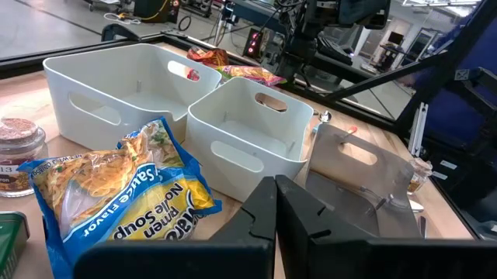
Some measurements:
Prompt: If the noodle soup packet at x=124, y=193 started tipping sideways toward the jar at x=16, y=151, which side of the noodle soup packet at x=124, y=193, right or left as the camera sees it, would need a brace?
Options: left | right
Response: left

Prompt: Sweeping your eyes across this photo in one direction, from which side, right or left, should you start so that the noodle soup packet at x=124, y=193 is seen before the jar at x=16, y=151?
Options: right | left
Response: right

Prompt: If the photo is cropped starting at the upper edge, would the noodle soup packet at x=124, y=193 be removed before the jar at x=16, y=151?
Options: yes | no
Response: no

